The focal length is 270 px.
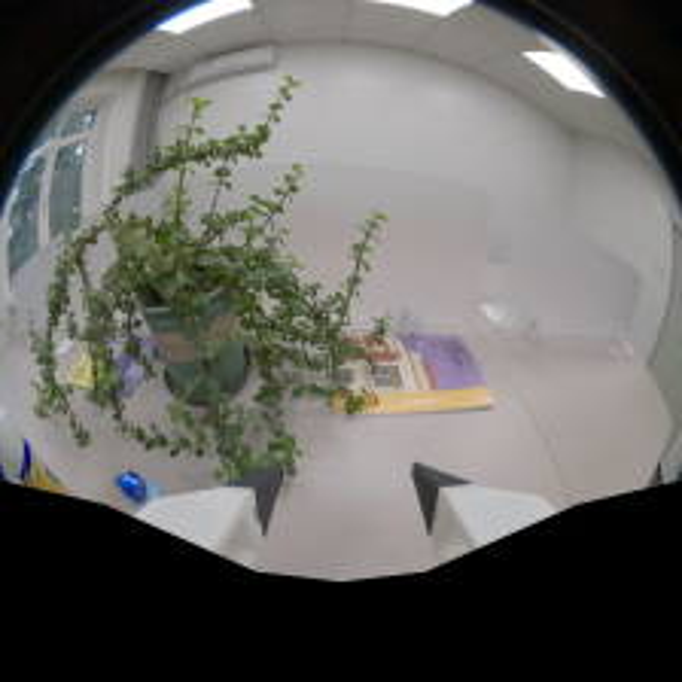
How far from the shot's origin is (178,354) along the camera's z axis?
293 millimetres

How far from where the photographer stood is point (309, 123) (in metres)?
0.669

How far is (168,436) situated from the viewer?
0.296m

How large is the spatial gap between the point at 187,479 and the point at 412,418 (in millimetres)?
313

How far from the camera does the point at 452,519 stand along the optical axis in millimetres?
76

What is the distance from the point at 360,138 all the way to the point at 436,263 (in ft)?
2.084

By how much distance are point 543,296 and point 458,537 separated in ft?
2.066

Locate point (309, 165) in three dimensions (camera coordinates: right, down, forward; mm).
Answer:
(-48, -267, 334)

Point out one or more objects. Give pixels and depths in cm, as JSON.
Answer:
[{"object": "yellow book", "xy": [433, 400], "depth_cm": 37.6}, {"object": "picture-covered book", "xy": [385, 366], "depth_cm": 43.4}, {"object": "large potted plant", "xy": [199, 342], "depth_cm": 23.7}, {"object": "white table", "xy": [549, 418], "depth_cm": 34.3}, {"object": "purple book", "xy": [449, 360], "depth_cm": 44.5}]

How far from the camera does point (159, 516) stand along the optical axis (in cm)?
6.1

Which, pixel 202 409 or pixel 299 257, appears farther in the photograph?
pixel 299 257

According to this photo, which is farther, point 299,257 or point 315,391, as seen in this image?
point 299,257

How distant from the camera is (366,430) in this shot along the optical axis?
33.9 centimetres

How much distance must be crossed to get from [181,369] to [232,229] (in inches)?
9.24

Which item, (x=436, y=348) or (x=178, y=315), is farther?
(x=436, y=348)

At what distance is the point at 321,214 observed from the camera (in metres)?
0.385

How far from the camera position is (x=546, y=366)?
1.498ft

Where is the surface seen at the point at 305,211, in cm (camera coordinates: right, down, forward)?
(-5.5, -20.6, 37.9)
